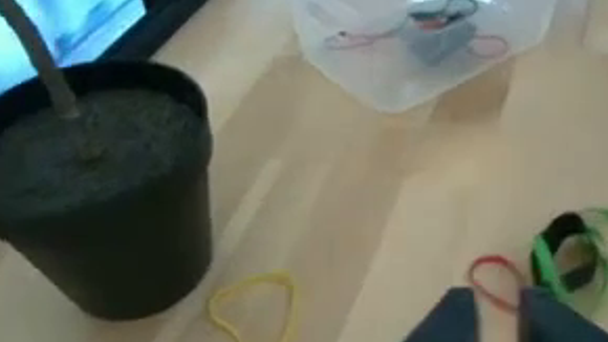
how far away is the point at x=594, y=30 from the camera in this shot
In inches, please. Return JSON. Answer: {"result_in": 21}
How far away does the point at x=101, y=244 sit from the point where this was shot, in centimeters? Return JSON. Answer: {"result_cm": 32}
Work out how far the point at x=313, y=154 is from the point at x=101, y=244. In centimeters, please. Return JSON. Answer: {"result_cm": 18}
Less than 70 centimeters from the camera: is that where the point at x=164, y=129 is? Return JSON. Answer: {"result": true}
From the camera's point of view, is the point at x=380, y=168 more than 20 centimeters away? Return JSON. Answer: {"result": true}
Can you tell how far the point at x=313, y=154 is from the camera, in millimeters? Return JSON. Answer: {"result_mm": 459}
